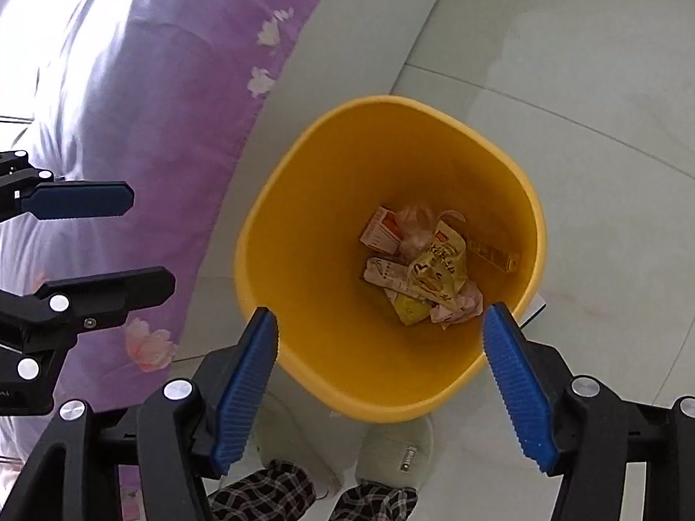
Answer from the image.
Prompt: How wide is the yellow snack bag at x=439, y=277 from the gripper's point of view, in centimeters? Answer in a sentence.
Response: The yellow snack bag at x=439, y=277 has a width of 5.7cm.

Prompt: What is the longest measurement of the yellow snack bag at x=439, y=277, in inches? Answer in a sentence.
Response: In real life, the yellow snack bag at x=439, y=277 is about 3.2in long.

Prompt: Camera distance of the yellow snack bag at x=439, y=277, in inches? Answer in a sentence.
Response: Measured from the camera, the yellow snack bag at x=439, y=277 is 16.5in away.

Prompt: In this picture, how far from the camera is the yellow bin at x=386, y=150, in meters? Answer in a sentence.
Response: The distance between the lens and the yellow bin at x=386, y=150 is 0.367m.

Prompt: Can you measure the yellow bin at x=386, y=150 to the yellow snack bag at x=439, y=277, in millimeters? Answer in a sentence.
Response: Between the yellow bin at x=386, y=150 and the yellow snack bag at x=439, y=277, the distance is 151mm.

